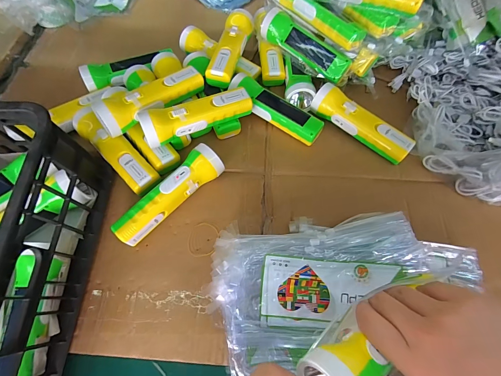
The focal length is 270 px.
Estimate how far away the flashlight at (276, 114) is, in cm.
44.5
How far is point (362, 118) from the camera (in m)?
0.406
